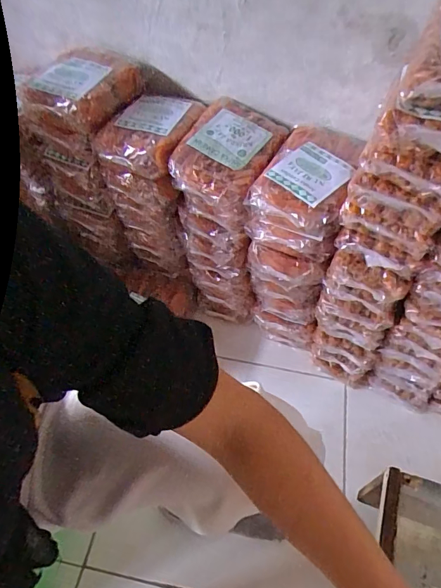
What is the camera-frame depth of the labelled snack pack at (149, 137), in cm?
68.0
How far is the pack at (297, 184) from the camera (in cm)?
61.6
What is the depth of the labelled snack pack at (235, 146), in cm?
65.0
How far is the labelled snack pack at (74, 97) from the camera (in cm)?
67.1
